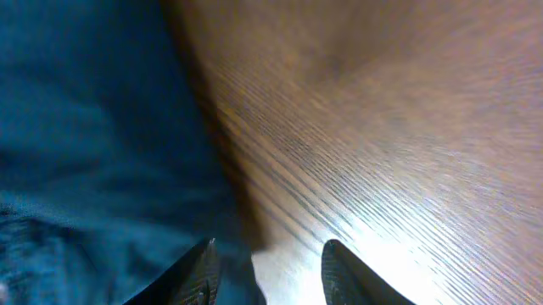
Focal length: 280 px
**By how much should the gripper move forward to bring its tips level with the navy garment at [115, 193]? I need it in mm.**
68 millimeters

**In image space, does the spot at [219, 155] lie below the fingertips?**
No

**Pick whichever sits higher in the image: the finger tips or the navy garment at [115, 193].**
The navy garment at [115, 193]

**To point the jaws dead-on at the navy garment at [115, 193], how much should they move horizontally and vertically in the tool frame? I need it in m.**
Left: 0.093 meters, down: 0.021 meters

